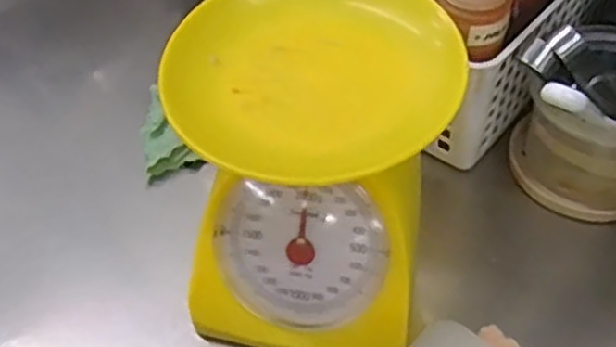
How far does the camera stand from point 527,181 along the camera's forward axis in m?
0.55

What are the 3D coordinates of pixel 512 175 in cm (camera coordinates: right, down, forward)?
(15.3, 0.2, 54.9)

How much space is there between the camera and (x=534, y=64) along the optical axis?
1.507ft

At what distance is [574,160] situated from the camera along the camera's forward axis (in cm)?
52.9

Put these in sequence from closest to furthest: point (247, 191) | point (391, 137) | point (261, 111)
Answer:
point (391, 137)
point (261, 111)
point (247, 191)

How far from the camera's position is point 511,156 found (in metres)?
0.55

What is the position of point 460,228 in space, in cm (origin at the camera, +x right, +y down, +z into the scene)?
(11.6, 4.2, 56.0)

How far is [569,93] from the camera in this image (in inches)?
14.51

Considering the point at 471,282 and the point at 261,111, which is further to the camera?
the point at 471,282

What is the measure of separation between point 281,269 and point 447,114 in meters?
0.15

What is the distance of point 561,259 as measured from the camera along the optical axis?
0.53 meters

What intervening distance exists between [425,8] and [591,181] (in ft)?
0.71

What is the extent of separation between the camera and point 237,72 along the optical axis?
0.42m

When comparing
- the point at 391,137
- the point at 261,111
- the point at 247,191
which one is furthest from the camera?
the point at 247,191

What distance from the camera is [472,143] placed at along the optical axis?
53.1 cm

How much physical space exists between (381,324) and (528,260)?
0.16m

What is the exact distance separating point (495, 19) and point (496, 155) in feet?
0.42

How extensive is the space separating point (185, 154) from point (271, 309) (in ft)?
0.53

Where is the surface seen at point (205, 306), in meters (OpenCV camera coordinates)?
(-0.065, 0.083, 0.464)

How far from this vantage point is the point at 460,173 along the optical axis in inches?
22.16

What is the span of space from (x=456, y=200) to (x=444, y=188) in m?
0.01

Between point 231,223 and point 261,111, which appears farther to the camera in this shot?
point 231,223

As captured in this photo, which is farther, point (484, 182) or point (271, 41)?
point (484, 182)
